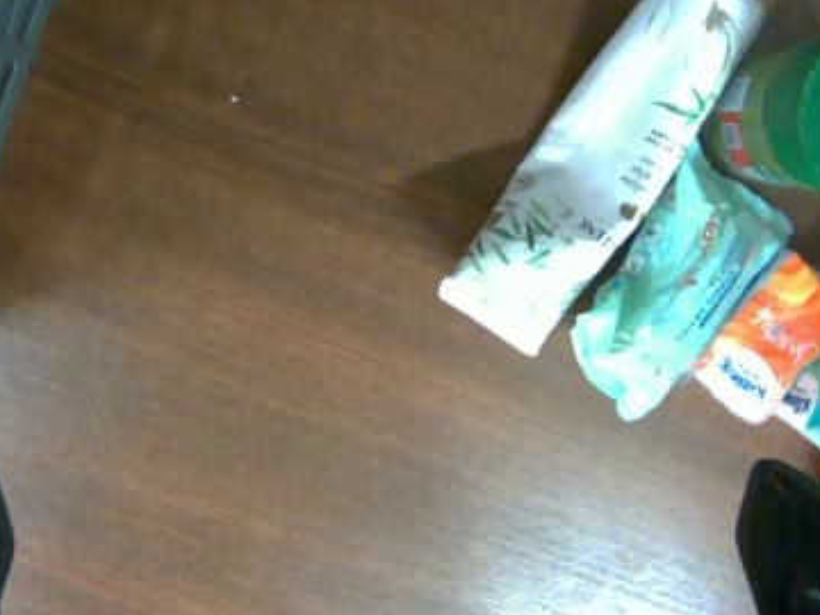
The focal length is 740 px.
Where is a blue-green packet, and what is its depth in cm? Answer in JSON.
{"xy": [714, 233], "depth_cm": 33.0}
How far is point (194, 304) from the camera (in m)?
0.368
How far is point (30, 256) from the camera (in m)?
0.362
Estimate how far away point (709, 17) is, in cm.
31.1
